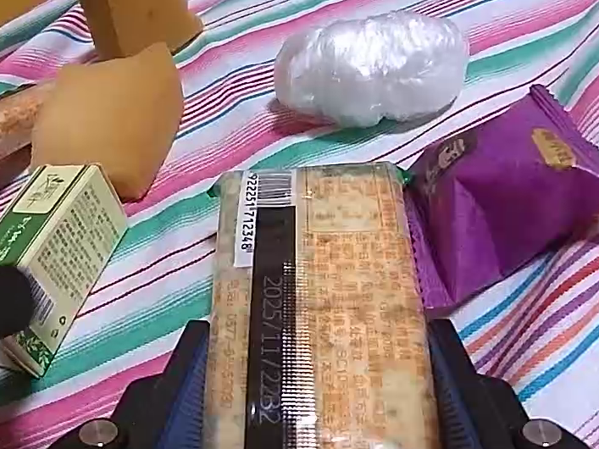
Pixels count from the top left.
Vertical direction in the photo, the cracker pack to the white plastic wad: up.
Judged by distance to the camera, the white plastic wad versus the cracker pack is farther.
